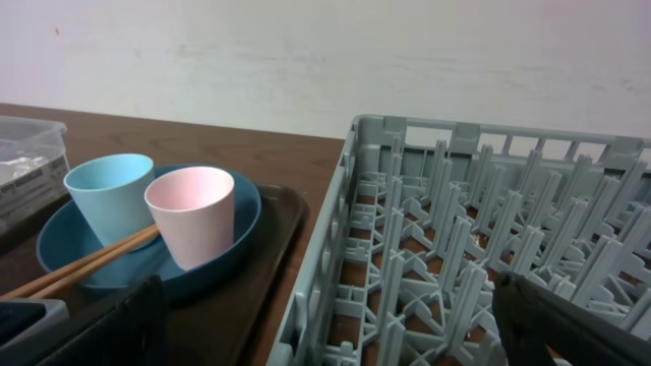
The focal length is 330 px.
### How much do I need to move up or down, in my own frame, to center the gripper on the brown tray at (211, 323)? I need it in mm. Positive means up.
-153

### How far does the TCP still need to travel forward to reach the level of the brown tray at (211, 323)? I need it in mm.
130

### Give me the fingertip distance to the light-blue cup at (109, 218). I need it in mm.
285

### How far are the tips of the gripper jaws from the pale-pink cup at (190, 194)? I need it in mm.
265

### The brown tray at (211, 323) is on the left or the right of the end effector?
left

